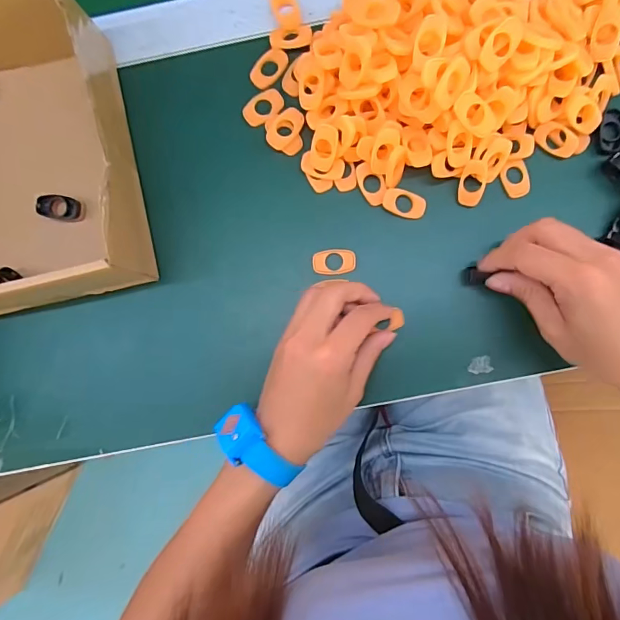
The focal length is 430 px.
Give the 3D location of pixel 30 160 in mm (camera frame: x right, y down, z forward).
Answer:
(-238, -127, 395)

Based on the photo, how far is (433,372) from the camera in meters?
0.331

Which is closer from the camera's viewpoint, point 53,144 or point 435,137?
point 435,137

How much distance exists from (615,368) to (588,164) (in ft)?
0.542

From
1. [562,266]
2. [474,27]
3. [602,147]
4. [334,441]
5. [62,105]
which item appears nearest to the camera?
[562,266]

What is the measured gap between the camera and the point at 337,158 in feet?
1.077

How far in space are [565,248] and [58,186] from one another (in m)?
0.415

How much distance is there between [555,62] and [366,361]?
240mm

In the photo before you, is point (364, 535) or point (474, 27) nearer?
point (474, 27)

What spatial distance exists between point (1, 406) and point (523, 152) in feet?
1.486

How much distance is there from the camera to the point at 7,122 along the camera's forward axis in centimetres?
38.2

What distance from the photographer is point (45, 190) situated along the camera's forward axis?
0.404m

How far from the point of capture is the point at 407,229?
0.337 m

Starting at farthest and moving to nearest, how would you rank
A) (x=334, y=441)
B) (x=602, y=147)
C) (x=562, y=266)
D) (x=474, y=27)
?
(x=334, y=441), (x=602, y=147), (x=474, y=27), (x=562, y=266)

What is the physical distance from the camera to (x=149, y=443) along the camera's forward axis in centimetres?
36.5

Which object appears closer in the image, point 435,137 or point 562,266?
point 562,266

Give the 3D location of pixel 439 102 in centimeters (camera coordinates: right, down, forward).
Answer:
(8.6, -13.6, 28.9)

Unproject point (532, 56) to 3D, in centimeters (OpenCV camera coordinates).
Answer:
(14.7, -16.7, 28.6)

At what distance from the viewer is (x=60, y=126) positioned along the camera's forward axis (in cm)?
40.1

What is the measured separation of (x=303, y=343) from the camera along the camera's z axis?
27.3 cm

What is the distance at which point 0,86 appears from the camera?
375mm

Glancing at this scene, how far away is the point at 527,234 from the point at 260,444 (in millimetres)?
227

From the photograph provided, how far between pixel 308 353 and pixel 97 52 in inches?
10.42
